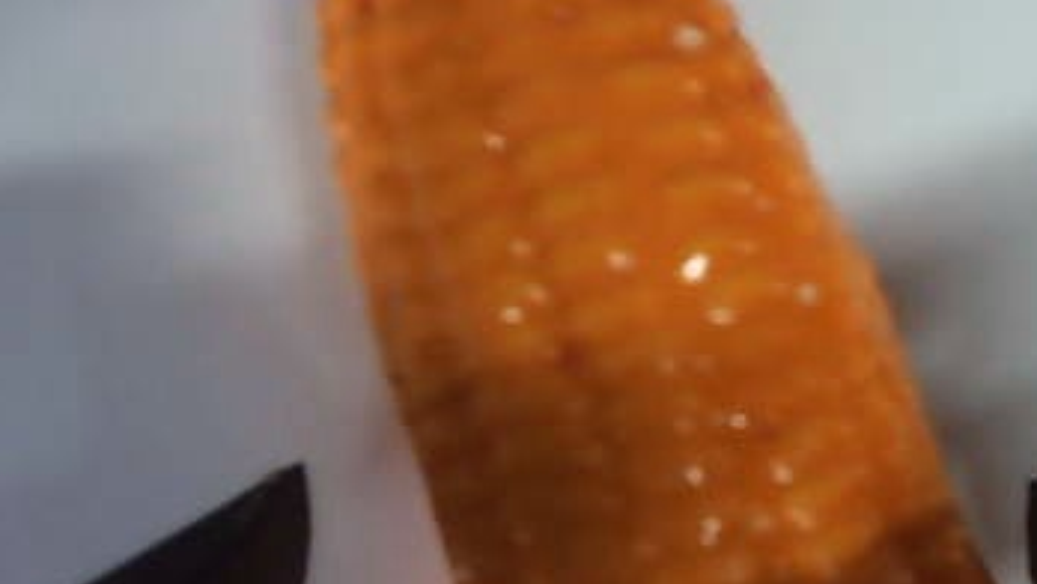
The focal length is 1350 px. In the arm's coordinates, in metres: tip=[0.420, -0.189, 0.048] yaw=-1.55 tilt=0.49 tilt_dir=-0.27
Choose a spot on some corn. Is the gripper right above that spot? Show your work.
Corn: pixel (651, 418)
Spot straight below the gripper: (671, 511)
Error right in the image ≈ -0.006 m
Error up in the image ≈ 0.010 m
Image right, in the arm's axes = (cos(yaw), sin(yaw)) = (cos(-1.55), sin(-1.55)) = (0.021, -1.000)
Image up, in the arm's axes = (-sin(yaw), cos(yaw)) = (1.000, 0.021)
Move = error right × image right + error up × image up = -0.006 × (0.021, -1.000) + 0.010 × (1.000, 0.021) = (0.010, 0.006) m
New position = tip + move = (0.420, -0.189) + (0.010, 0.006) = (0.430, -0.183) m
Distance to move = √(0.010² + 0.006²) = 0.012 m
Lined up (within 0.02 m)? 0.012 < 0.02, so yes
